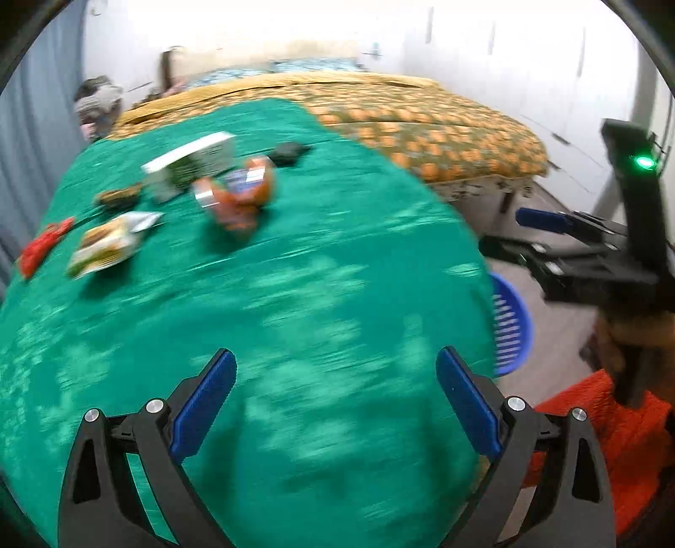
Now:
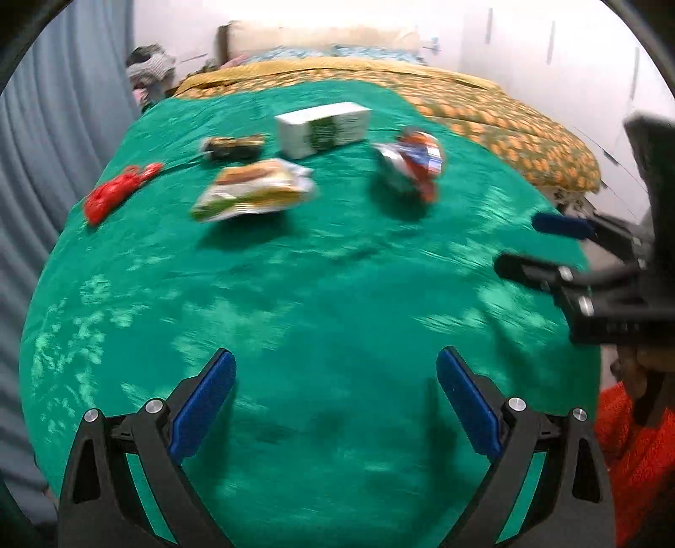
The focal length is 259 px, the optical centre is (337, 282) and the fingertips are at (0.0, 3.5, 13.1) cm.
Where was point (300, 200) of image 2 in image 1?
[126, 253]
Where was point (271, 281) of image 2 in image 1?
[107, 326]
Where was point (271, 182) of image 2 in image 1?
[104, 243]
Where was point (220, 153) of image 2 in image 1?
[109, 205]
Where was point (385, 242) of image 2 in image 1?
[190, 282]
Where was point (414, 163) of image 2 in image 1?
[229, 194]
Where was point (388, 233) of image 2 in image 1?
[193, 272]
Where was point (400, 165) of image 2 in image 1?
[209, 202]
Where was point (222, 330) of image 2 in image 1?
[79, 366]
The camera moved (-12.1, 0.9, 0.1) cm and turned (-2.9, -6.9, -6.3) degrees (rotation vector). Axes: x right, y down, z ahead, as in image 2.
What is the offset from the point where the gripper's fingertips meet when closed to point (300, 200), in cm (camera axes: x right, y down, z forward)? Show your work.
Same point in image 1: (126, 253)
Lens distortion: too large to triangulate
Depth ≈ 17.0 cm
Right of the camera ≈ -2.5 cm
Down from the camera ≈ -5.7 cm
Offset = (right, down, depth) − fingertips = (-2.5, -5.7, 17.0) − (0.0, 3.5, 13.1) = (-2.5, -9.2, 3.9) cm
Between the fingers? no
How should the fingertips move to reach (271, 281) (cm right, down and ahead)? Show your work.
Same point in image 1: (107, 326)
Lens distortion: too large to triangulate
Depth ≈ 16.0 cm
Right of the camera = (x − centre x) × depth / focal length = (271 − 337) × 16.0 / 259 = -4.1 cm
Down from the camera = (y − centre y) × depth / focal length = (281 − 282) × 16.0 / 259 = -0.1 cm
Offset = (right, down, depth) − fingertips = (-4.1, -0.1, 16.0) − (0.0, 3.5, 13.1) = (-4.1, -3.6, 2.9) cm
Between the fingers? no
